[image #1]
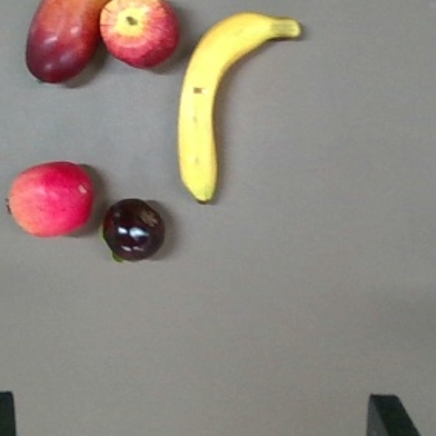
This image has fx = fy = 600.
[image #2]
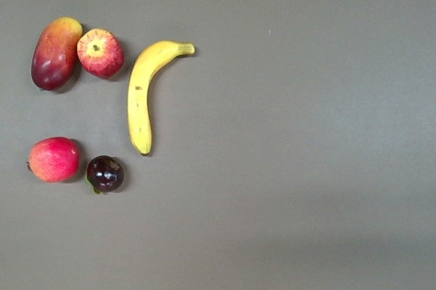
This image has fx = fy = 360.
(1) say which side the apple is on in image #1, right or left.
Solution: Left.
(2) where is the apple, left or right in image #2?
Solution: Left.
